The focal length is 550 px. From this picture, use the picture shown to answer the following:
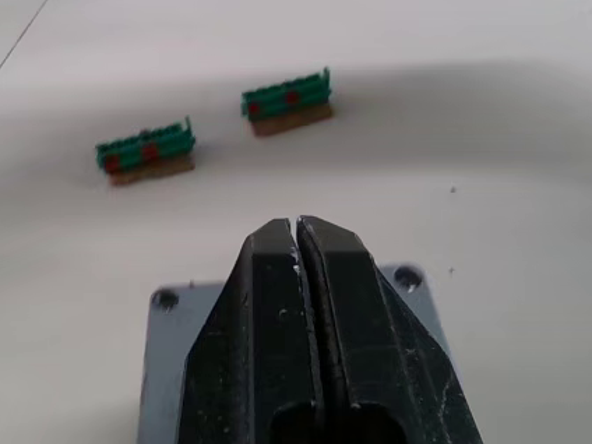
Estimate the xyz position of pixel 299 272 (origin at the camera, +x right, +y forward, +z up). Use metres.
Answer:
(0.000, 0.074, -0.007)

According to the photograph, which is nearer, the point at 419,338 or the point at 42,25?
the point at 419,338

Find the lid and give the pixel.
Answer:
[161,418]

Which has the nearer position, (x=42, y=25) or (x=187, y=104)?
(x=187, y=104)

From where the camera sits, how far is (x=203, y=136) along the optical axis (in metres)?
0.286

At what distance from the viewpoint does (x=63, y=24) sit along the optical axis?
14.52 inches

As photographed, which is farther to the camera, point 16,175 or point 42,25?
point 42,25

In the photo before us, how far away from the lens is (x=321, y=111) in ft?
0.950

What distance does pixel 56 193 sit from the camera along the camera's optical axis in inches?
10.26

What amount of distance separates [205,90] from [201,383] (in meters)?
0.269

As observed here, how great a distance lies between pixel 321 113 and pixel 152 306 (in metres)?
0.169

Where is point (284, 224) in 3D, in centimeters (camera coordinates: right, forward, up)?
(-0.2, 8.6, 0.0)

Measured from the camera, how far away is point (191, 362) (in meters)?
0.063

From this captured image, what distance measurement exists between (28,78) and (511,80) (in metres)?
0.286

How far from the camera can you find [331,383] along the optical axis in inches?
2.46

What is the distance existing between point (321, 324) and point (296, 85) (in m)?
0.228

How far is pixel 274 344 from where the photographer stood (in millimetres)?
63

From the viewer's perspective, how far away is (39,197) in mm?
259
